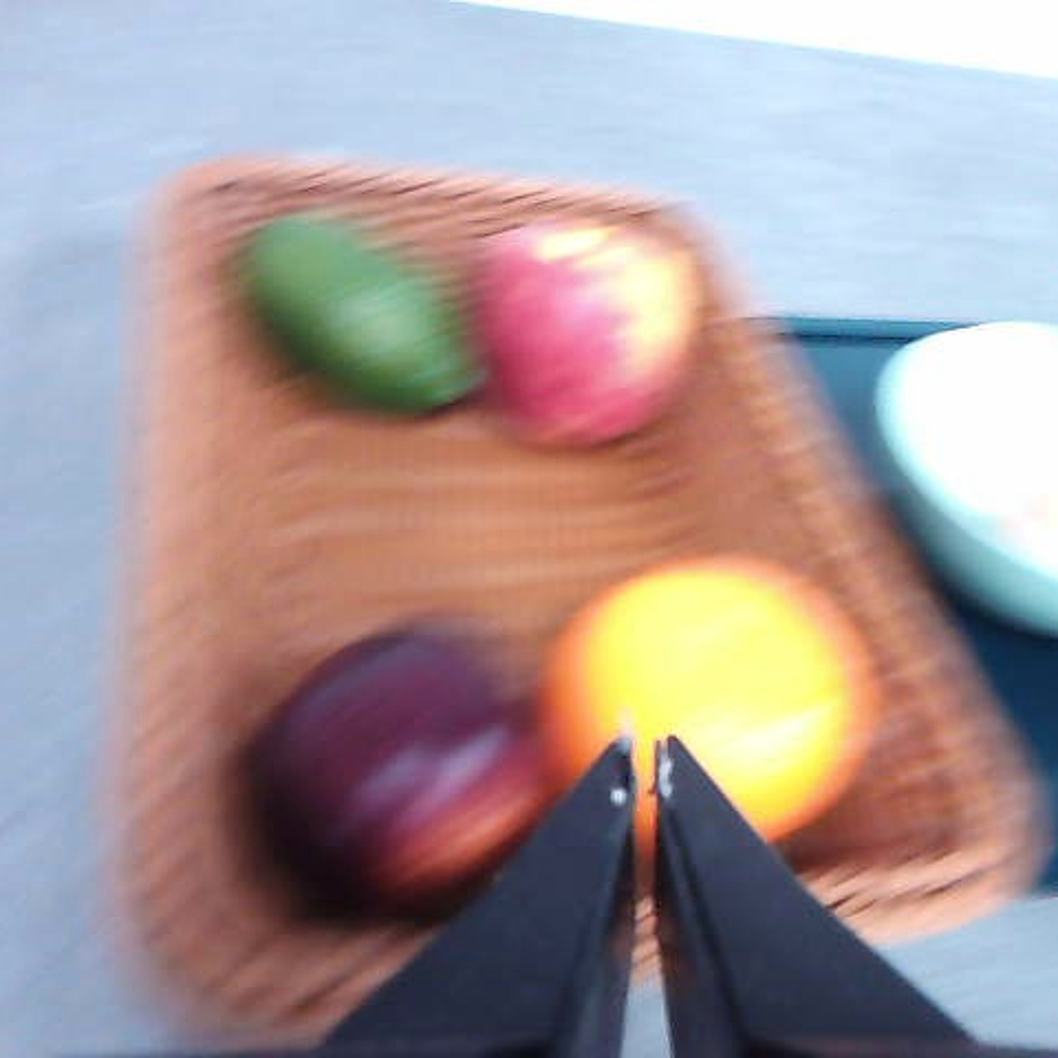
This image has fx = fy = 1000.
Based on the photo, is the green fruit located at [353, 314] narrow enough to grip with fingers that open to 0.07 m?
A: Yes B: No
A
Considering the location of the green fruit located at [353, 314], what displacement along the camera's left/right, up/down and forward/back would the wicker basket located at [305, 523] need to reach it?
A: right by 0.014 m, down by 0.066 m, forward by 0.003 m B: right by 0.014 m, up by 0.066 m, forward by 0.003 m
B
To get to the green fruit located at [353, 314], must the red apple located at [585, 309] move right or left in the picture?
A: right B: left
B
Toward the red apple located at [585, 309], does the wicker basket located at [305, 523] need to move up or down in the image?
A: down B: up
B
